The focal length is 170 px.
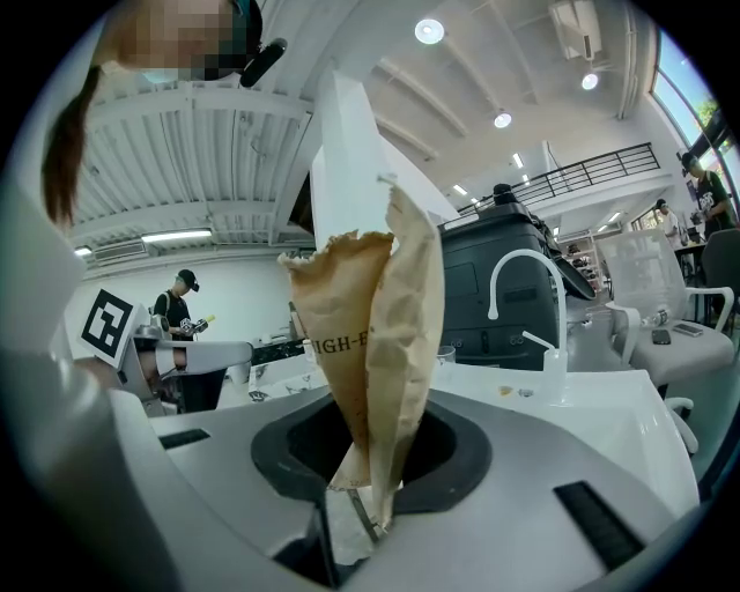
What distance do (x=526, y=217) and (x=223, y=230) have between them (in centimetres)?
414.8

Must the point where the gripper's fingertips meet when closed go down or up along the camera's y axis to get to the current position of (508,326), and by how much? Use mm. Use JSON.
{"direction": "down", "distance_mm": 55}

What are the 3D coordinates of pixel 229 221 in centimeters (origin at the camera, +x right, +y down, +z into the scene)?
(-252.2, -134.9, 246.5)

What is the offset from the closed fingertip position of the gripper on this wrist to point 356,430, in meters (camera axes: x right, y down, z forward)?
(-0.001, 0.017, -0.028)

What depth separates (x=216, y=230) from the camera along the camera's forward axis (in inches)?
100.43

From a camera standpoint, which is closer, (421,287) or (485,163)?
(421,287)

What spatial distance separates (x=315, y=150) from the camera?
4.578 feet

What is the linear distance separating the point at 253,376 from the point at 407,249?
1.03 metres

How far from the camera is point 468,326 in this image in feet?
2.07

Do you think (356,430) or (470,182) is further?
(470,182)

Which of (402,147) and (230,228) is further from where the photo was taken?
(402,147)

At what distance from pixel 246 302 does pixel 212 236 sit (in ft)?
5.05

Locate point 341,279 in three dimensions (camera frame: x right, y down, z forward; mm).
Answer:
(-11, -7, 67)

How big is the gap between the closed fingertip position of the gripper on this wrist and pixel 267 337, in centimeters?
170.3

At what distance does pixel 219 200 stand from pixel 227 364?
3112 mm

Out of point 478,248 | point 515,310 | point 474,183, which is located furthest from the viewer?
point 474,183

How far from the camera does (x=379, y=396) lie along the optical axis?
0.07 m

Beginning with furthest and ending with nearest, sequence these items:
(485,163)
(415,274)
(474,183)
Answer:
(474,183), (485,163), (415,274)

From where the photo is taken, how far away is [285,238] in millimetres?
3249

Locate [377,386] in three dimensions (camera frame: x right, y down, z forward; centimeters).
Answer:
(0.3, 3.6, 6.6)

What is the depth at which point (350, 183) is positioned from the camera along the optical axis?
24.04 inches

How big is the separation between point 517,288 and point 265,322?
399.0cm

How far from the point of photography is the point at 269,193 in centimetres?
216.1

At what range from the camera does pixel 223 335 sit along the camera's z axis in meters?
2.83

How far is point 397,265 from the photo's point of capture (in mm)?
62

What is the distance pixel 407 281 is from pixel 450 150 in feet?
21.86

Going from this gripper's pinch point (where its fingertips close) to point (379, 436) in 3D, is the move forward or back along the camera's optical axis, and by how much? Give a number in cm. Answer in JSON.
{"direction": "back", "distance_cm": 3.6}
